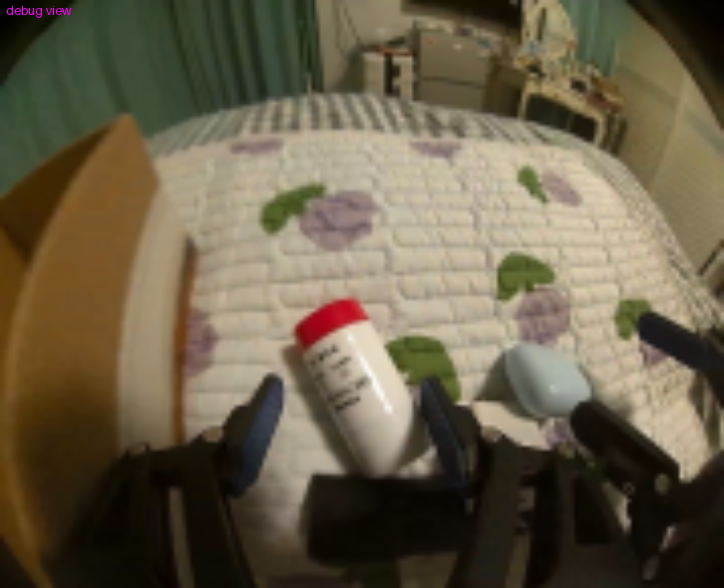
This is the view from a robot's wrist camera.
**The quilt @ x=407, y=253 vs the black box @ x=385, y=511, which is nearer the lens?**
black box

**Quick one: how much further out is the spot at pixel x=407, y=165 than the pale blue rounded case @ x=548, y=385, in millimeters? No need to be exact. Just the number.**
76

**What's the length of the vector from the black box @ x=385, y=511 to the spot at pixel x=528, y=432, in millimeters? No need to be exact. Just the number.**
76

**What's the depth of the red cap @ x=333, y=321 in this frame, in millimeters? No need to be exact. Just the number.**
114

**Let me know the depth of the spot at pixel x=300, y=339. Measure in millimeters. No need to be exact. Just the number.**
119

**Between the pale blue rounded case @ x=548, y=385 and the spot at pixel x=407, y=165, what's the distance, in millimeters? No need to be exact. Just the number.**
165

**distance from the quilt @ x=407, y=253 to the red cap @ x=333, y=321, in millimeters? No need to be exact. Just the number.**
64

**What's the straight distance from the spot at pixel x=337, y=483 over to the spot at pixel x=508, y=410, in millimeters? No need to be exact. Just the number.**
89

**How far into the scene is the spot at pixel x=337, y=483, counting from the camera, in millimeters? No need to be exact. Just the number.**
108

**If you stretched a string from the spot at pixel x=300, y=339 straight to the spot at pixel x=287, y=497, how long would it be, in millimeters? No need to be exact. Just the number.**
75

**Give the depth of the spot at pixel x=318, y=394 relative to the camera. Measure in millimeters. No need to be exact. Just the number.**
128

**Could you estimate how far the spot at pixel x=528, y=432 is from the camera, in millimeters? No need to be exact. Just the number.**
103

